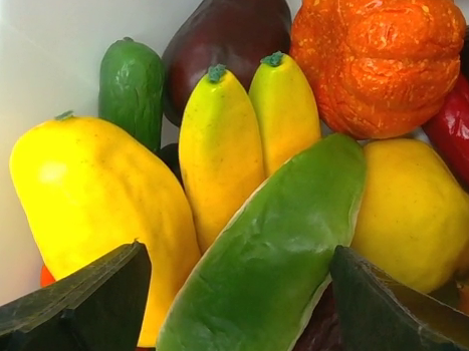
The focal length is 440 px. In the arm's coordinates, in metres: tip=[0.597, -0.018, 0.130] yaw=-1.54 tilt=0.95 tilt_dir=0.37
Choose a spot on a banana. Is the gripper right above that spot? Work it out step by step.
Banana: at (280, 91)
Where the gripper would land: (241, 252)
Error right in the picture: about 0.005 m
Error up in the picture: about 0.060 m
Picture right, in the arm's axes = (cos(yaw), sin(yaw)) = (cos(-1.54), sin(-1.54)) = (0.031, -1.000)
Picture up, in the arm's axes = (-sin(yaw), cos(yaw)) = (1.000, 0.031)
Move = error right * picture right + error up * picture up = 0.005 * (0.031, -1.000) + 0.060 * (1.000, 0.031) = (0.060, -0.003) m
New position = tip + move = (0.597, -0.018) + (0.060, -0.003) = (0.657, -0.021) m
Distance to move = sqrt(0.060^2 + (-0.003)^2) = 0.060 m
Lined up (within 0.02 m)? 0.060 >= 0.02, so no
